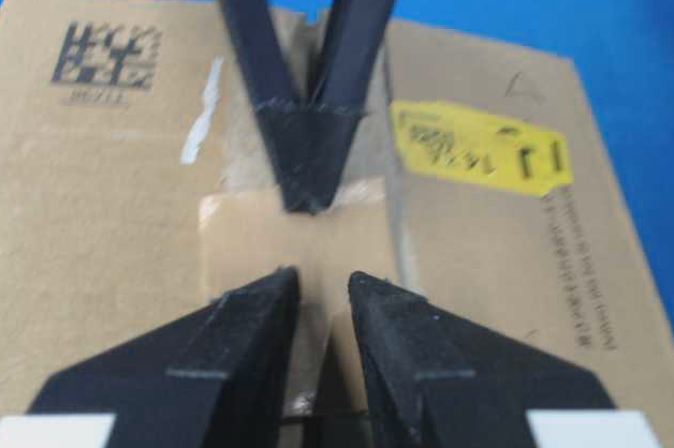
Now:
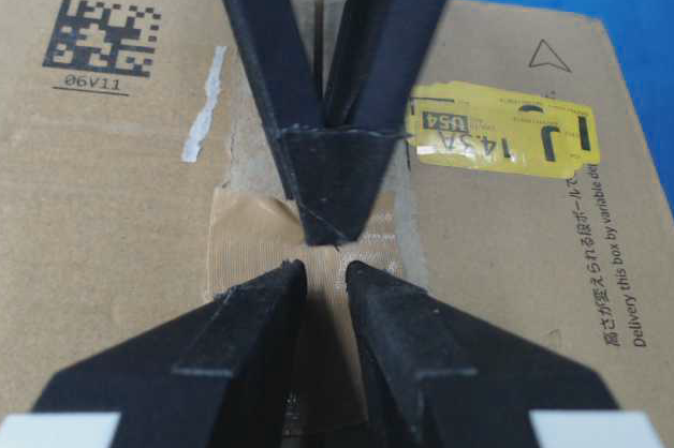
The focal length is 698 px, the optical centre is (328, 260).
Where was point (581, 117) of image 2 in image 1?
[554, 142]
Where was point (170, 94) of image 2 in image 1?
[172, 105]
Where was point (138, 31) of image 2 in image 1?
[140, 50]
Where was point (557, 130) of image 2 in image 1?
[533, 151]
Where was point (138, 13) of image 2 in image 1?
[140, 34]
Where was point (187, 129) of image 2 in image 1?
[186, 133]
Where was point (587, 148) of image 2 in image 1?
[560, 170]
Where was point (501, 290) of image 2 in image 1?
[484, 294]
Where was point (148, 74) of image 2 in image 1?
[150, 87]
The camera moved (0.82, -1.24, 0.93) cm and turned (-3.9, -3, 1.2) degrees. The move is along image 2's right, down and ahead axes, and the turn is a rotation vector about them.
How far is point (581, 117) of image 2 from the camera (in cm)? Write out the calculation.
Match in image 1: (554, 142)
Lens distortion: small
Without the rotation = (554, 142) rotated by (3.9, 3, -1.2) degrees = (596, 84)
Shift in y = 84 − 117 = -33 px
Pixels from centre = 84 − 260 = -176 px
Depth = (focal length × move down − pixels from centre × move ahead) ÷ shift = (698 × (-1.24) − (-176) × 0.93) ÷ (-33) = (-865.52 − (-163.68)) ÷ (-33) = -701.84 ÷ (-33) = 21.3 cm
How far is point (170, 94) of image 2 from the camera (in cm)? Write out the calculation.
Match in image 1: (172, 105)
Lens distortion: small
Without the rotation = (172, 105) rotated by (3.9, 3, -1.2) degrees = (204, 59)
Shift in y = 59 − 94 = -35 px
Pixels from centre = 59 − 260 = -201 px
Depth = (focal length × move down − pixels from centre × move ahead) ÷ shift = (698 × (-1.24) − (-201) × 0.93) ÷ (-35) = (-865.52 − (-186.93)) ÷ (-35) = -678.59 ÷ (-35) = 19.4 cm
